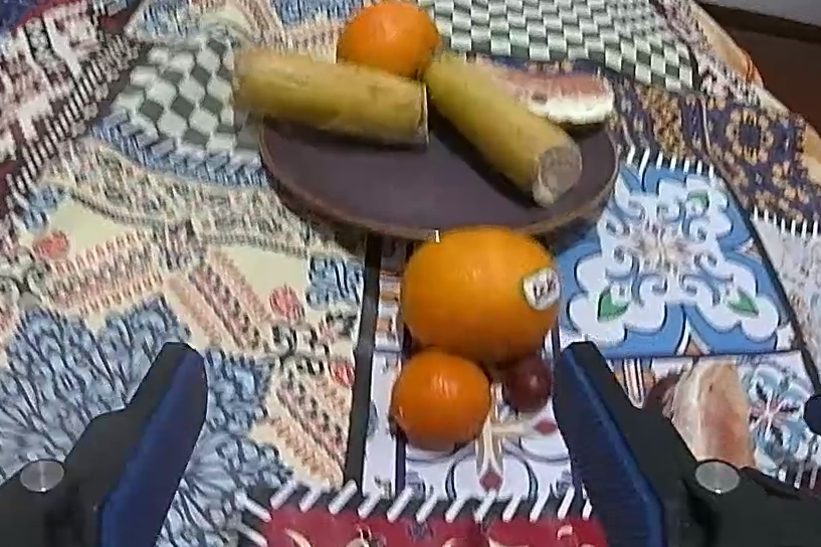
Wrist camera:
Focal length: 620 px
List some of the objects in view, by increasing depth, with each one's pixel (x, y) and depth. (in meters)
- large orange fruit: [439, 399]; 0.207 m
- large orange fruit: [483, 295]; 0.212 m
- dark red grape: [527, 383]; 0.227 m
- dark round plate: [414, 194]; 0.307 m

